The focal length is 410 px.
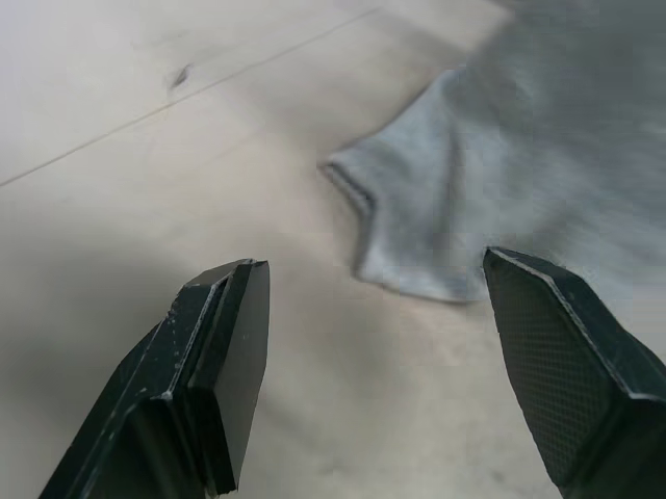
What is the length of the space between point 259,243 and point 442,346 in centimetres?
7.8

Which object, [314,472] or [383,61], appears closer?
[314,472]

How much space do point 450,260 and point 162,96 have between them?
0.528 ft

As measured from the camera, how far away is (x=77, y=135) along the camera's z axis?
0.178 meters

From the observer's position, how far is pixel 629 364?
5.8cm

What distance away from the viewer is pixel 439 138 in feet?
0.719

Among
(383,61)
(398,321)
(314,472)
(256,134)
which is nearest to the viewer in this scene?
(314,472)

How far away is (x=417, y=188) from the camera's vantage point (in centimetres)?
19.3

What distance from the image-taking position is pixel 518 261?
8.6cm

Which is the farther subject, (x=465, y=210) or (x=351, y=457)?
(x=465, y=210)

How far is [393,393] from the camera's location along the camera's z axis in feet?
0.430

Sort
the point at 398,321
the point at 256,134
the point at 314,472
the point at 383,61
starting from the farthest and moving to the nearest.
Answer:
the point at 383,61 → the point at 256,134 → the point at 398,321 → the point at 314,472

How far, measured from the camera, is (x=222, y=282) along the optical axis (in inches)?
2.97

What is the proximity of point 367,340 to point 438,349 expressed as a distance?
26mm

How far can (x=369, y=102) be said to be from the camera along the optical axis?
231 millimetres

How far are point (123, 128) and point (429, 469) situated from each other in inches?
7.28

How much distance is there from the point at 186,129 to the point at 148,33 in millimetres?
92

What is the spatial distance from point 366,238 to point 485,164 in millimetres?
85

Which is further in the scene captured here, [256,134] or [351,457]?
[256,134]

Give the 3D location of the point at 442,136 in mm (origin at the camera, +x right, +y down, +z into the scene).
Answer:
(59, -60, 220)

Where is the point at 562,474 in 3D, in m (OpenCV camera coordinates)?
(0.038, 0.037, 0.067)

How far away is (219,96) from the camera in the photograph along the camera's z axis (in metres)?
0.212

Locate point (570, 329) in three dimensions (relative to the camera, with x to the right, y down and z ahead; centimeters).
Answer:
(3.8, 1.3, 6.5)
